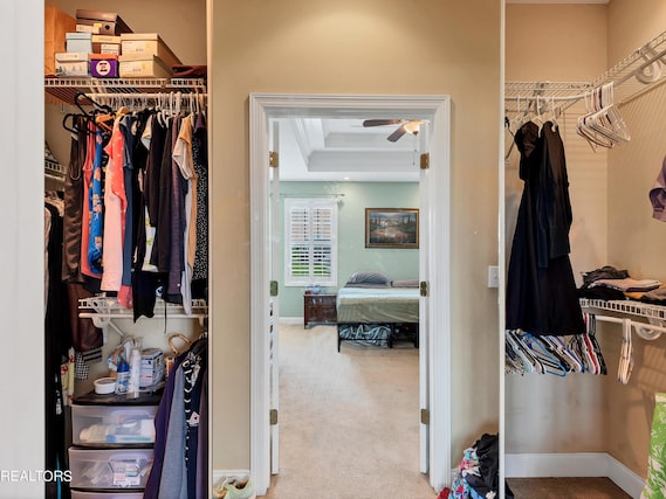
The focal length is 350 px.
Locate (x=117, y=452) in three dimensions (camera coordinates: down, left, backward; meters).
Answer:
(0.99, 1.05, -1.71)

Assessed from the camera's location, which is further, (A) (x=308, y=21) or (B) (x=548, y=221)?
(A) (x=308, y=21)

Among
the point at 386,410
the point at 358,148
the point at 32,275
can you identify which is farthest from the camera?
the point at 358,148

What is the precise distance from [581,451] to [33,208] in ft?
8.06

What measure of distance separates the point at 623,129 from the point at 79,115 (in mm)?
2430

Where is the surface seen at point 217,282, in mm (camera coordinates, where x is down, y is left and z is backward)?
(155, 549, -1657)

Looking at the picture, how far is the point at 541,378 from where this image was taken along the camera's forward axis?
1.80 m

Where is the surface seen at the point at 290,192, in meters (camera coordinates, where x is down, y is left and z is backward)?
(-0.43, 0.31, -2.58)

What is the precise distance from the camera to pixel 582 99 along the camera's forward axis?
1.61 metres

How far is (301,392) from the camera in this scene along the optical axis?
2.53 m

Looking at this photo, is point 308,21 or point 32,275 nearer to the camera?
point 32,275

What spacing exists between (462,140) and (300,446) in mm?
1975

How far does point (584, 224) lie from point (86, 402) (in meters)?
2.69

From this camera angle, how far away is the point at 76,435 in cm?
174

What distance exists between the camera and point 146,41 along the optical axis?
166cm

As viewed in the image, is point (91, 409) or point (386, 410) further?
point (386, 410)

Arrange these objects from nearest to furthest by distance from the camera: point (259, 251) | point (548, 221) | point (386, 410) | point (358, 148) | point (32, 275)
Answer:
point (32, 275) < point (548, 221) < point (259, 251) < point (386, 410) < point (358, 148)

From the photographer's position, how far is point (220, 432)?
66.8 inches

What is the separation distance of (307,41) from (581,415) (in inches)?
95.6

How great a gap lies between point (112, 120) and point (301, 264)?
6.90 ft

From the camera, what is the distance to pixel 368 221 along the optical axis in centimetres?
422

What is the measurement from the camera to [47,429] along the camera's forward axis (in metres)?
1.64

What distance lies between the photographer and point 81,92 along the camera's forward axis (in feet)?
5.65
